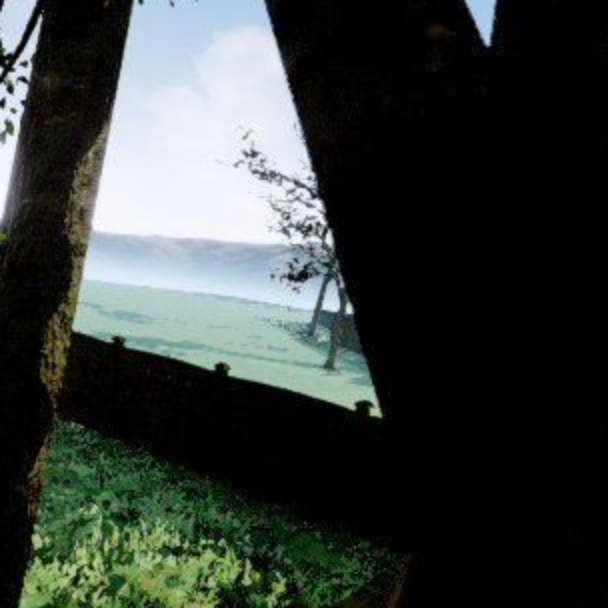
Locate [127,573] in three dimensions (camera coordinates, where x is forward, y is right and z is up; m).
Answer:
(8.60, -2.58, -3.91)

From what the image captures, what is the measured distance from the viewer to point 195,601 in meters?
8.03

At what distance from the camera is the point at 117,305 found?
6463 centimetres

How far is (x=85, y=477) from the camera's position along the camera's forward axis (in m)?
12.1

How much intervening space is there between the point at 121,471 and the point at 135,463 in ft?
2.42

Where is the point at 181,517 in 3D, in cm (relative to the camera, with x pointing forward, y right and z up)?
(1048, -215, -370)

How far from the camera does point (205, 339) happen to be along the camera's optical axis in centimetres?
4574

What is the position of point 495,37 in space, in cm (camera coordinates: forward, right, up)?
(69, 17, 25)

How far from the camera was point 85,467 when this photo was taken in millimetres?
12310

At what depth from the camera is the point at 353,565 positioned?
10525mm

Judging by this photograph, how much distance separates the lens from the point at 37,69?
5525 millimetres

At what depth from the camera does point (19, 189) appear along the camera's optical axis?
5.45 m

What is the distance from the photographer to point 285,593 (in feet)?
29.3
